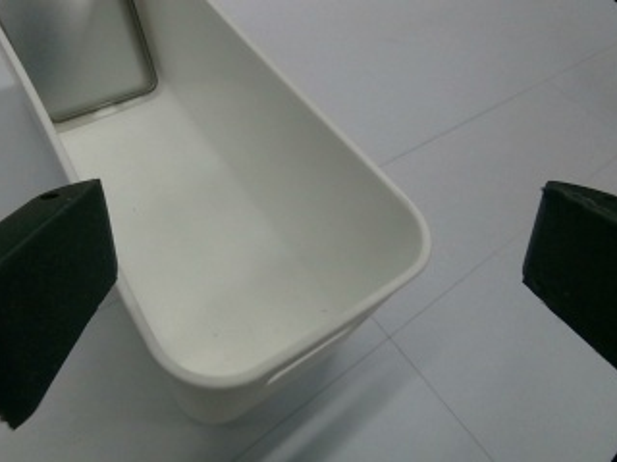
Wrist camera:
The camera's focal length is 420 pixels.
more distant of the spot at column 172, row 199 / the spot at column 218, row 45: The spot at column 172, row 199
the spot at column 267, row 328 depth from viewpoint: 20.9 centimetres
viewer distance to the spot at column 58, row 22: 23.9 centimetres
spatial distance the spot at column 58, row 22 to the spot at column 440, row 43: 32.2 centimetres
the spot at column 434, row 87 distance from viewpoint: 35.8 centimetres
